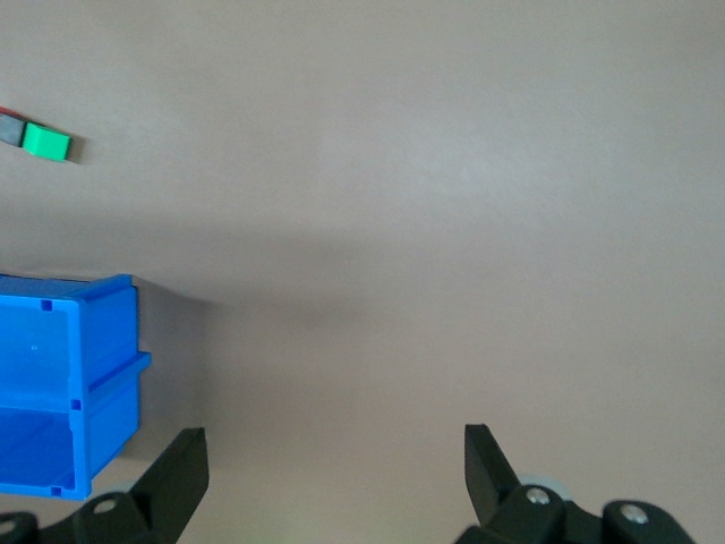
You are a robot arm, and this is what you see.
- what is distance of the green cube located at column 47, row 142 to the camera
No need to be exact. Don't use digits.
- Fifty-six centimetres
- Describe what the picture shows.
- An open blue plastic bin sits at the left of a plain pale surface, with a few small coloured blocks near the upper left edge and black gripper fingers at the bottom.
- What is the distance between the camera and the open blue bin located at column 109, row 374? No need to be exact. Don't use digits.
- Fifty-six centimetres
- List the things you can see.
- blue bin, small coloured blocks, black gripper fingers
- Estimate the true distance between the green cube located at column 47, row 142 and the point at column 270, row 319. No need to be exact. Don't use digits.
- Thirty-six centimetres
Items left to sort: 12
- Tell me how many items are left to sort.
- There are 12 items left to sort.
